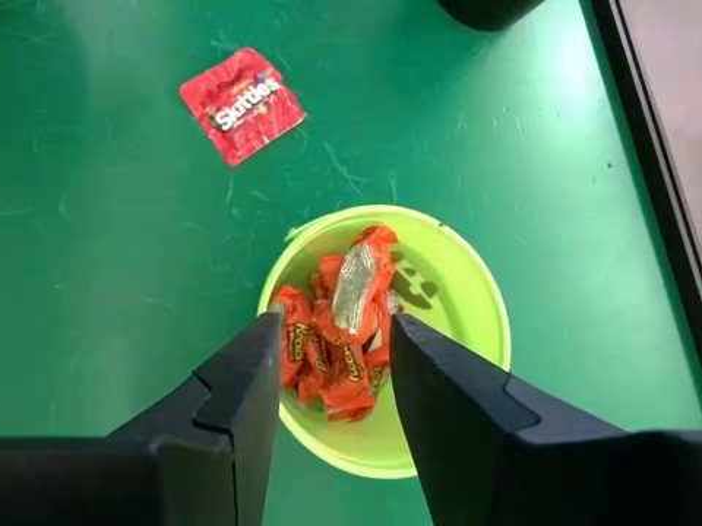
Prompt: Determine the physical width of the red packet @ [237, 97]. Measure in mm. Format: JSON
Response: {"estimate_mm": 77}

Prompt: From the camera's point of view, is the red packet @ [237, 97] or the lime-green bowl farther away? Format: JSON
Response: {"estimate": "red packet"}

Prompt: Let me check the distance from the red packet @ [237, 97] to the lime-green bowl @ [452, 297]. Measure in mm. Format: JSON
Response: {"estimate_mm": 224}

